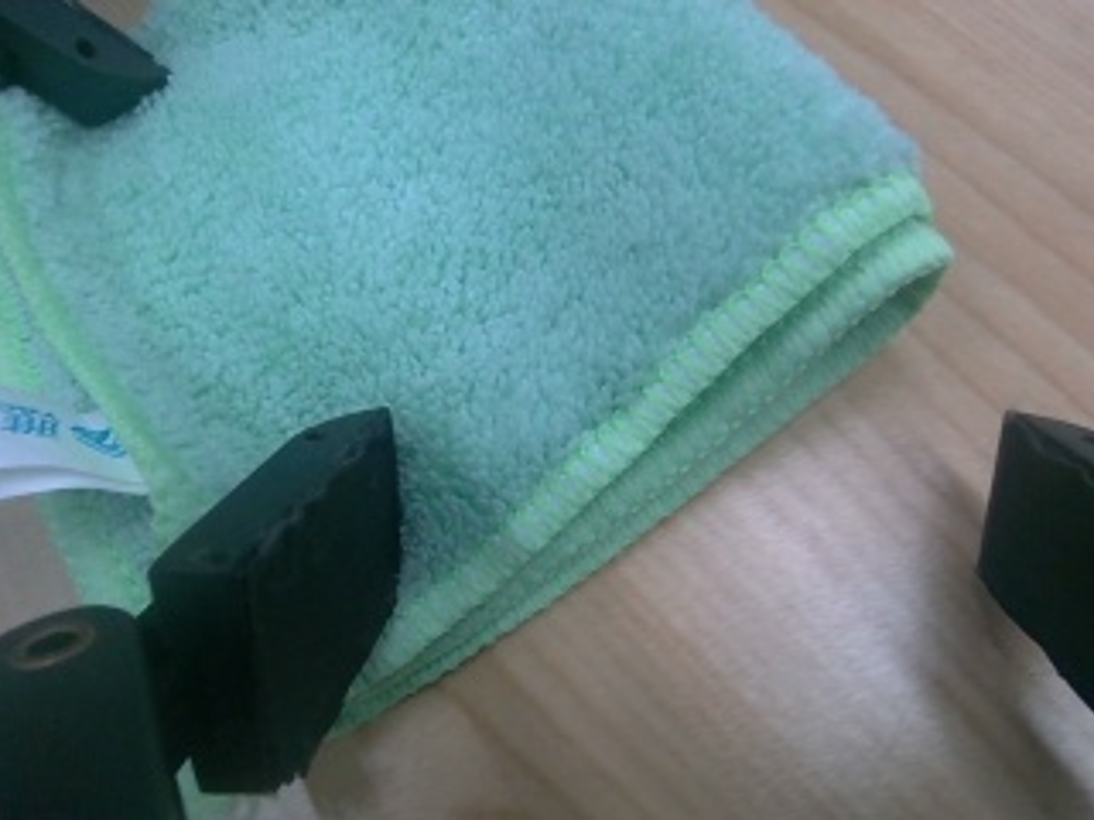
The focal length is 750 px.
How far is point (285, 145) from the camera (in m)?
0.110
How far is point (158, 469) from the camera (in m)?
0.093
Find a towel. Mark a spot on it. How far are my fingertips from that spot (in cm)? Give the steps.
Where the fingertips would meet: at (686, 452), depth: about 11.2 cm
Towel: at (535, 220), depth: about 9.7 cm
Forward = object depth - fingertip depth = 9.7 - 11.2 = -1.5 cm
Right of the fingertips: about -2.1 cm
Down from the fingertips: about -3.1 cm
Total distance = sqrt(forward^2 + right^2 + down^2) = sqrt((-1.5)^2 + (-2.1)^2 + (-3.1)^2) = 4.0 cm
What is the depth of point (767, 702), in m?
0.096
